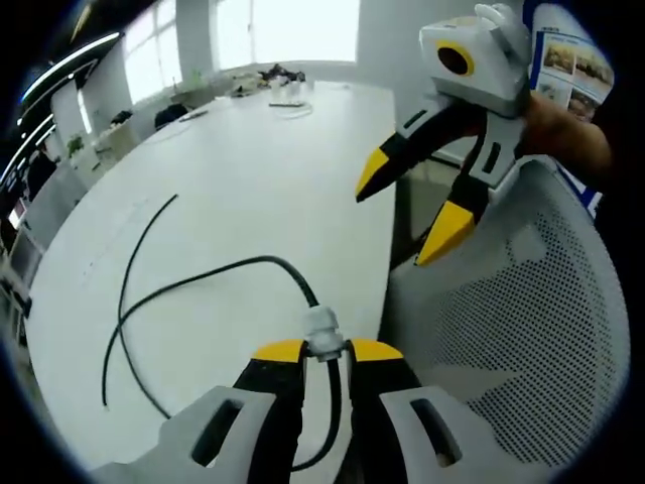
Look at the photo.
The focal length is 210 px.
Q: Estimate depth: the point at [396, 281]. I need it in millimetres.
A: 273 mm
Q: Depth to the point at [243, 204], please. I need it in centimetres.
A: 37.0 cm
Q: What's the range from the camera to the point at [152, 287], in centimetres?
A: 25.1 cm
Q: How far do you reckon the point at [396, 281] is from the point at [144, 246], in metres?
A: 0.445 m
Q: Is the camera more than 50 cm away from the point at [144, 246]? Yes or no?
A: no
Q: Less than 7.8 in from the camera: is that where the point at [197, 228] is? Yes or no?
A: no
